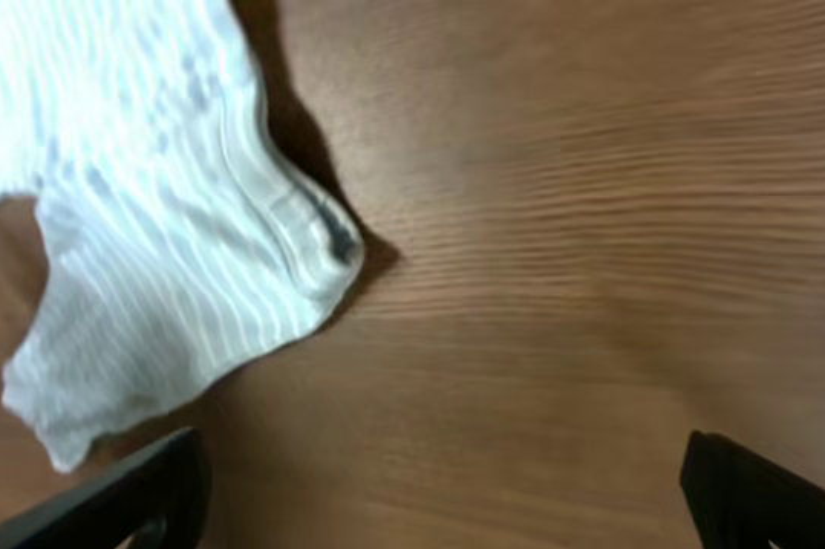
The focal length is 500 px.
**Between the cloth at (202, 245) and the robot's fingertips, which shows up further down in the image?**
the robot's fingertips

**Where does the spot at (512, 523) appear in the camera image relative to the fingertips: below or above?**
below

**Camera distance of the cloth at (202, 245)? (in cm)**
approx. 21.3 cm

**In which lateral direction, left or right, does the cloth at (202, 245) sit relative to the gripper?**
left

